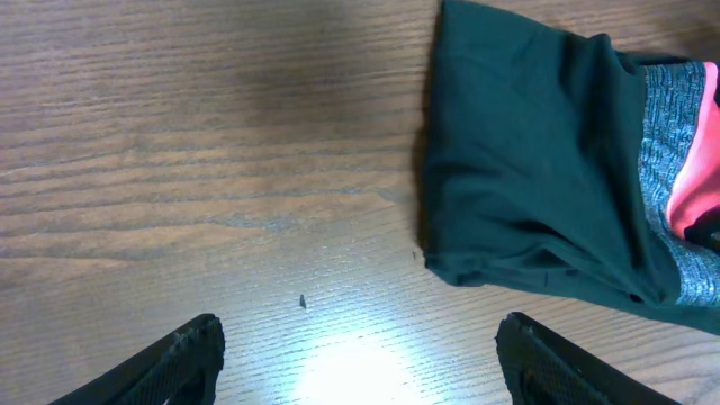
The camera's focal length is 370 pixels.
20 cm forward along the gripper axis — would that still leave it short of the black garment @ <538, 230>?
No
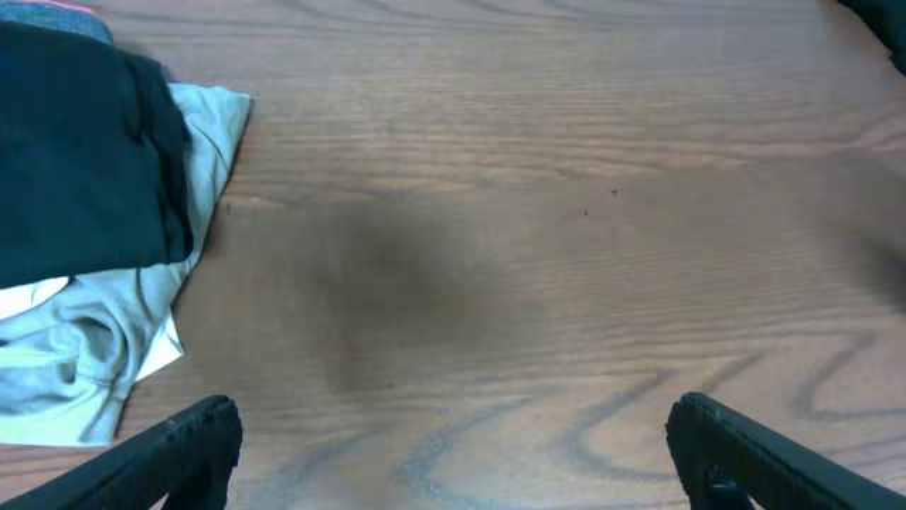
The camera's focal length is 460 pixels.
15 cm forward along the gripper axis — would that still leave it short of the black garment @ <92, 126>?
Yes
